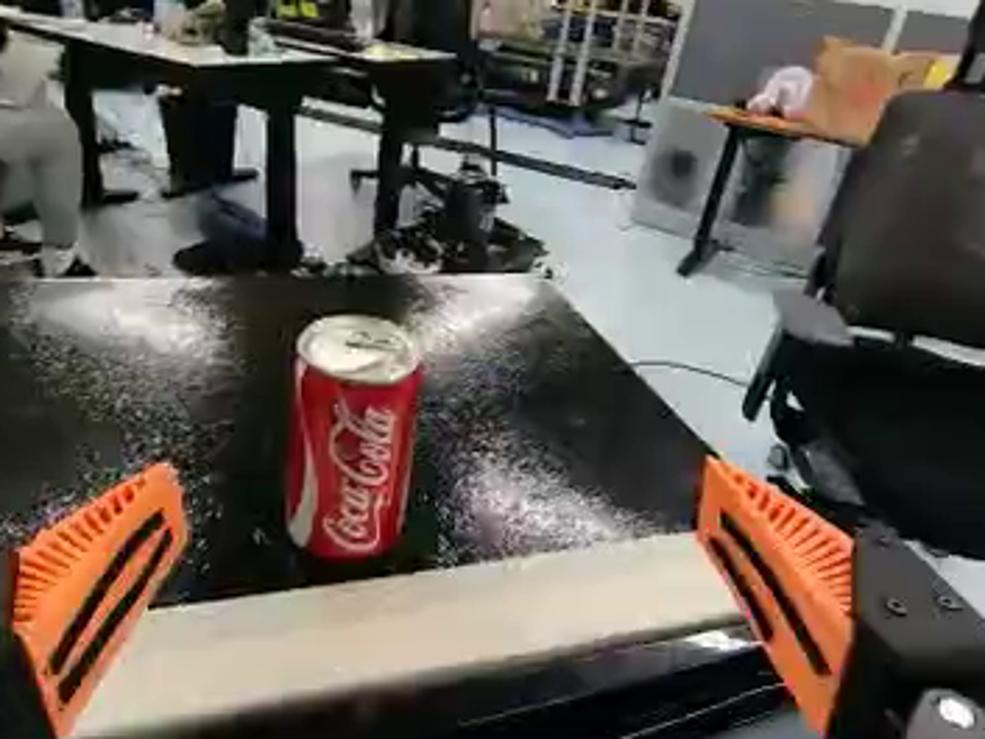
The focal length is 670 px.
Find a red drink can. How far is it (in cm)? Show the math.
Pixel: (352, 447)
Opposite edges: (346, 562), (361, 317)
Apparent span = sqrt((361 - 346)**2 + (562 - 317)**2) = 245 px
Real span ~ 11.6 cm
Depth = focal length * real span / apparent span = 670 * 11.6 / 245 = 31.7 cm
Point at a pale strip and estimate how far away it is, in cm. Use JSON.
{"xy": [445, 645], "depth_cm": 28.1}
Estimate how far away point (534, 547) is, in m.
0.34
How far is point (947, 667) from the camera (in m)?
0.12
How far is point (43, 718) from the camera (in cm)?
12.0
